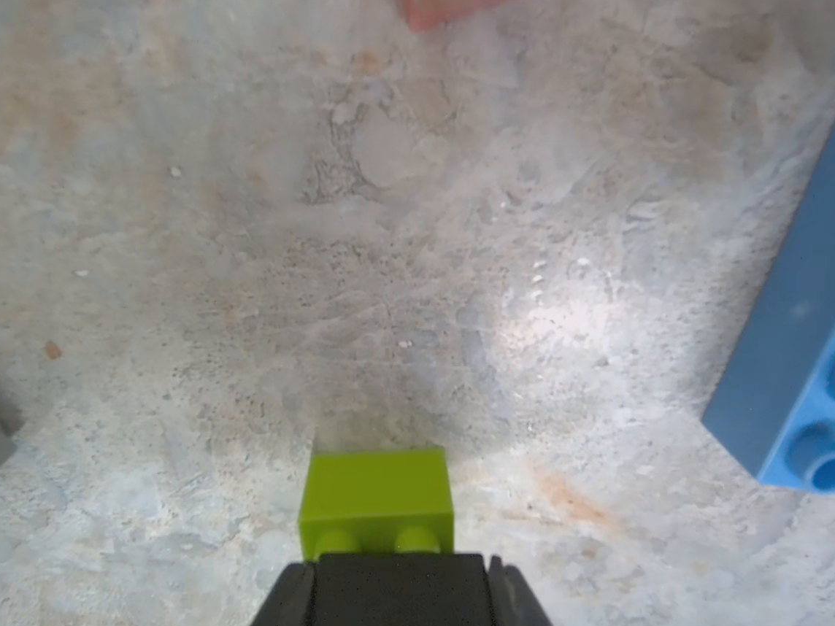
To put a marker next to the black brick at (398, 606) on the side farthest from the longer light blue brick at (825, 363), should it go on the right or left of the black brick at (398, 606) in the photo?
left
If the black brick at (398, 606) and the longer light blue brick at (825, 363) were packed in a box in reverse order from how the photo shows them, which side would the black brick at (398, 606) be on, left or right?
right
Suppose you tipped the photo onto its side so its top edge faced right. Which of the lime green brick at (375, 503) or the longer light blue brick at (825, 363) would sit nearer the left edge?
the lime green brick
